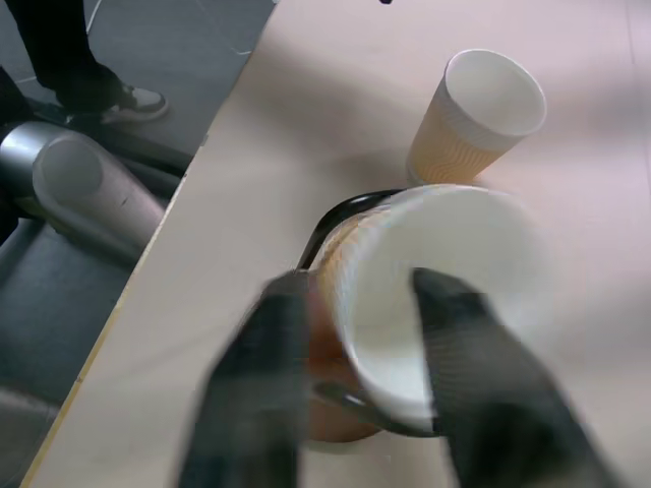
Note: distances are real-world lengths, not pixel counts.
How long would a straight line from pixel <453, 288> to pixel <426, 151> be? A rough figure will do. Say it as you would aloud. -> twenty-three centimetres
nearer the camera? pixel <453, 288> or pixel <218, 232> -> pixel <453, 288>
Work out which of pixel <425, 135> and pixel <592, 452> is closer to the camera. -> pixel <592, 452>
